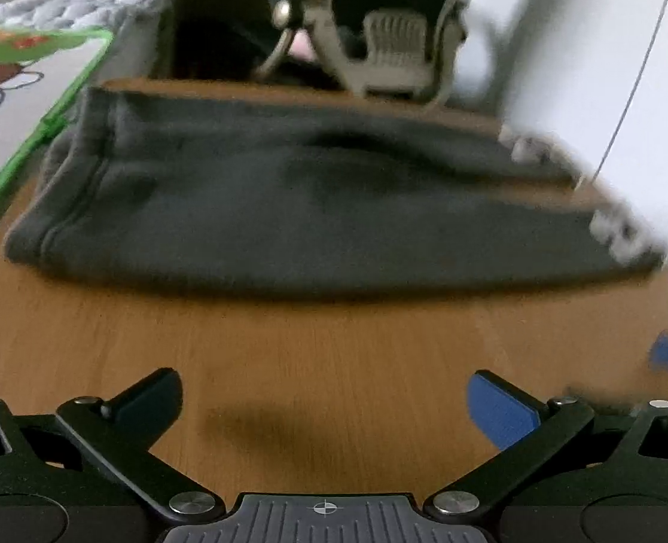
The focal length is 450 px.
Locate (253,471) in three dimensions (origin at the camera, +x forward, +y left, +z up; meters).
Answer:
(0.142, 0.027, -0.069)

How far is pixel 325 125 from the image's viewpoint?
0.285m

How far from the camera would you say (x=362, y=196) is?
27.0 centimetres

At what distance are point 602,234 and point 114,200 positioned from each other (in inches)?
13.86

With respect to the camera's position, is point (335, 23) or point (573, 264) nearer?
point (573, 264)

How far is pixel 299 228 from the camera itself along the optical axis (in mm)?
239

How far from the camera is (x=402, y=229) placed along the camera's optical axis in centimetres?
25.9

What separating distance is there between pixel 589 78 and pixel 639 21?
192 millimetres

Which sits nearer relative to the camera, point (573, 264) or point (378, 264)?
point (378, 264)

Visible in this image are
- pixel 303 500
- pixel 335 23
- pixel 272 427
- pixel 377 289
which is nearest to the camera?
pixel 303 500

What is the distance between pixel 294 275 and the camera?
20.9 cm

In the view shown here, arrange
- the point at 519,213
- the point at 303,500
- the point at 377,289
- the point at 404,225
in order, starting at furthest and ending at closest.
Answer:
the point at 519,213, the point at 404,225, the point at 377,289, the point at 303,500

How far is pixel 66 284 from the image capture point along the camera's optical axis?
18.1cm

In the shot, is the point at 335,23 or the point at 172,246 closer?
the point at 172,246

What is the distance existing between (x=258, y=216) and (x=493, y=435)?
0.166 meters

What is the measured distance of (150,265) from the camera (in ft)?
0.610

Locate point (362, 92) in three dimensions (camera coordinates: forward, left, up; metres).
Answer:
(0.816, -0.055, 0.345)

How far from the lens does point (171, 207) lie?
231 millimetres

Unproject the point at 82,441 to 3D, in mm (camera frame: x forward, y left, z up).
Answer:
(73, 49, -33)

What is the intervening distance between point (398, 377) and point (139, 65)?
0.831 m

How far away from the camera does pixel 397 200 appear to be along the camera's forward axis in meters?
0.278

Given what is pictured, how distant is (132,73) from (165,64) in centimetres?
50.8

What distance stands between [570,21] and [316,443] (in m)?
1.082
